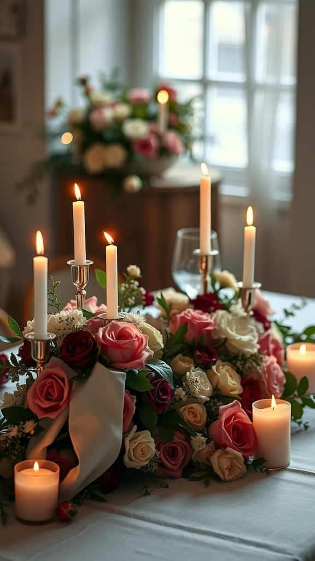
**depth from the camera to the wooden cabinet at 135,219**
371.9 cm

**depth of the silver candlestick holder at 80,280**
206.7 cm

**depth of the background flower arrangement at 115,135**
365.0 cm

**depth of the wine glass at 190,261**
244.3 cm

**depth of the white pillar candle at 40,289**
191.5 cm

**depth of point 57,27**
396.7 cm

